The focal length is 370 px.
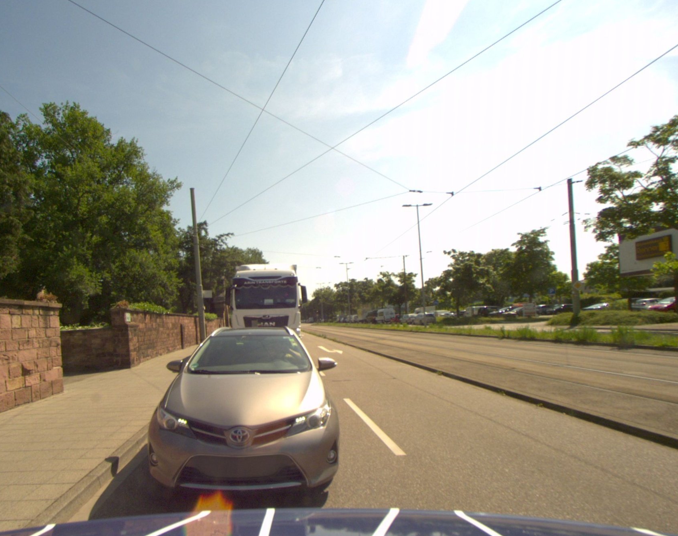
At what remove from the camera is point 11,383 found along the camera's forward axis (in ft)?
17.4

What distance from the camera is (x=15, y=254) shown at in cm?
1333

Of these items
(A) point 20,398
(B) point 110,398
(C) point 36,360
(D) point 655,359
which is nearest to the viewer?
(A) point 20,398

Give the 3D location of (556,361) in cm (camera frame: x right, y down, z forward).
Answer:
(616, 284, 1180)

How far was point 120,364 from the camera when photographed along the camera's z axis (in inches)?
429

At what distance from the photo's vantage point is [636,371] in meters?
9.71

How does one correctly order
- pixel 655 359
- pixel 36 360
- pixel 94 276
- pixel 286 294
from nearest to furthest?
pixel 36 360 < pixel 655 359 < pixel 286 294 < pixel 94 276

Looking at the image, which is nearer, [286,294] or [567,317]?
[286,294]

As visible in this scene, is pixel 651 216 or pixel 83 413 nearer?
pixel 83 413

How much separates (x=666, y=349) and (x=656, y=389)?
5.40m

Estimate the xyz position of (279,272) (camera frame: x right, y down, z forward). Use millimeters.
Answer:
(-2343, 171, 13599)

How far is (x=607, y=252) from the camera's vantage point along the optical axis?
58.1 meters

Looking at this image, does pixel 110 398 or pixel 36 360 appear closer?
pixel 36 360

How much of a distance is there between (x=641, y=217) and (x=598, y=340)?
9110 millimetres

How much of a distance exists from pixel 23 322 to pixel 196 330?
1711 centimetres

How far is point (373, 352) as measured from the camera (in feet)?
53.4

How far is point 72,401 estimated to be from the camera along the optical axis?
258 inches

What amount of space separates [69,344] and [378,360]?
11.3m

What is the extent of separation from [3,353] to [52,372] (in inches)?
57.9

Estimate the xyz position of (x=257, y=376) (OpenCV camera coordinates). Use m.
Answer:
(-1.12, 1.46, 4.67)

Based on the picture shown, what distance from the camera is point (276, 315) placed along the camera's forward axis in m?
12.4

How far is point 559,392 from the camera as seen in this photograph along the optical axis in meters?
7.74

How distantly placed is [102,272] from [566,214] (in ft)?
112
